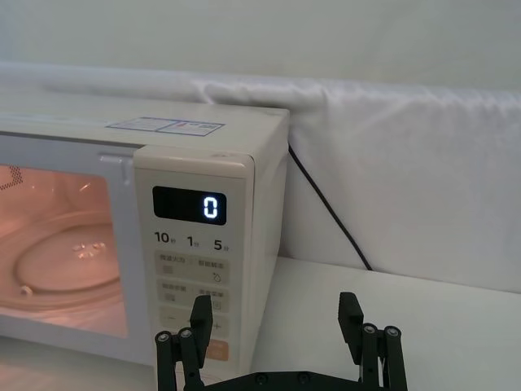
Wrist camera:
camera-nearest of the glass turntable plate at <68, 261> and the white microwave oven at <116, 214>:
white microwave oven
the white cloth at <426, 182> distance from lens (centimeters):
47
